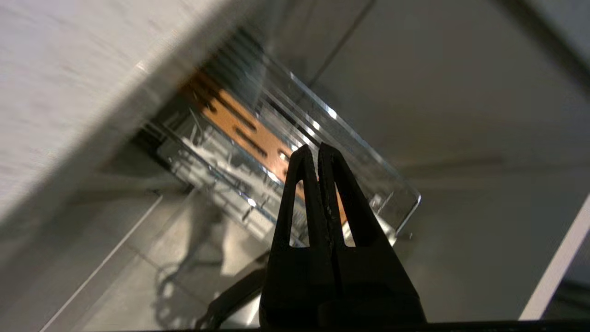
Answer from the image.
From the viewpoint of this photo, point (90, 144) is 14.5 cm away.
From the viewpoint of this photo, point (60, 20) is 13.7 cm away.
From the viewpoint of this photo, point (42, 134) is 13.4 cm away.
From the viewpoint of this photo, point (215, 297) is 93.2 cm away.
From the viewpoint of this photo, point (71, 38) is 13.8 cm away.
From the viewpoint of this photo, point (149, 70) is 14.3 cm away.
